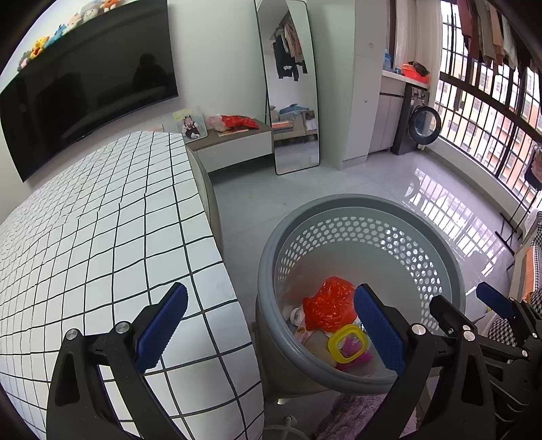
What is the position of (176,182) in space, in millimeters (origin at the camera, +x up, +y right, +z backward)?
(65, -140, -281)

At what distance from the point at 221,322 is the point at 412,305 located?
0.293 m

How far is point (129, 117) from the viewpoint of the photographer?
99.2 cm

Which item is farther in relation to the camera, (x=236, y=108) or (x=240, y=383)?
(x=236, y=108)

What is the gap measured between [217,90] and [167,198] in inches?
51.45

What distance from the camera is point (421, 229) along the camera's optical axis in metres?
0.250

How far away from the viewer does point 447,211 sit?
1292 millimetres

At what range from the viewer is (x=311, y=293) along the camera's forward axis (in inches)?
15.49

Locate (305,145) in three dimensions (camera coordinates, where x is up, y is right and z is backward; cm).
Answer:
(65.2, 27.2, -157.1)

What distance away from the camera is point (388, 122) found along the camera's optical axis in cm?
161.3

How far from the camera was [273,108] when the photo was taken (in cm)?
129.5

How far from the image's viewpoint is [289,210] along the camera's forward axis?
1.314 metres

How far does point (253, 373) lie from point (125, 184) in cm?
34.5

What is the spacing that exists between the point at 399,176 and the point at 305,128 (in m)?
0.968

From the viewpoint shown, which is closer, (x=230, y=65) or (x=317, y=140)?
(x=230, y=65)

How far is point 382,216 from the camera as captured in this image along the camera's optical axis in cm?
29.1

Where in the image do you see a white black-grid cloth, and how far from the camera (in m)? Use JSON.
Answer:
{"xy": [101, 237], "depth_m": 0.210}

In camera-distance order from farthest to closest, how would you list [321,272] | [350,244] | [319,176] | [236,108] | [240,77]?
[319,176] → [236,108] → [240,77] → [321,272] → [350,244]
